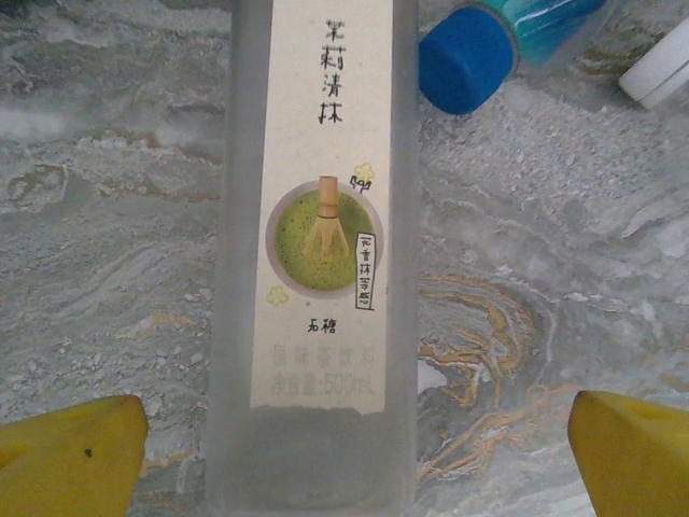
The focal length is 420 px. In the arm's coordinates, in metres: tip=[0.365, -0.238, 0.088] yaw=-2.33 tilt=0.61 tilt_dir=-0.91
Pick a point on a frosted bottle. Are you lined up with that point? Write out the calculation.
Frosted bottle: at (318, 270)
Going straight down, the gripper lands at: (351, 409)
Gap right in the picture ≈ -0.009 m
Gap up in the picture ≈ 0.034 m
Picture right, in the arm's axes = (cos(yaw), sin(yaw)) = (cos(-2.33), sin(-2.33)) = (-0.688, -0.725)
Picture up, in the arm's axes = (-sin(yaw), cos(yaw)) = (0.725, -0.688)
Move = gap right × picture right + gap up × picture up = -0.009 × (-0.688, -0.725) + 0.034 × (0.725, -0.688) = (0.031, -0.017) m
Goal = tip + move = (0.365, -0.238) + (0.031, -0.017) = (0.396, -0.255) m
Distance to move = √(0.031² + (-0.017)²) = 0.035 m
Lined up (within 0.02 m)? 0.035 ≥ 0.02, so no
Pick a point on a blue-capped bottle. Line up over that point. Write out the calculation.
Blue-capped bottle: at (465, 59)
Going straight down, the gripper lands at: (351, 409)
Gap right in the picture ≈ 0.039 m
Gap up in the picture ≈ 0.106 m
Picture right, in the arm's axes = (cos(yaw), sin(yaw)) = (cos(-2.33), sin(-2.33)) = (-0.688, -0.725)
Picture up, in the arm's axes = (-sin(yaw), cos(yaw)) = (0.725, -0.688)
Move = gap right × picture right + gap up × picture up = 0.039 × (-0.688, -0.725) + 0.106 × (0.725, -0.688) = (0.050, -0.101) m
Goal = tip + move = (0.365, -0.238) + (0.050, -0.101) = (0.415, -0.339) m
Distance to move = √(0.050² + (-0.101)²) = 0.113 m
Lined up already (within 0.02 m)? 0.113 ≥ 0.02, so no
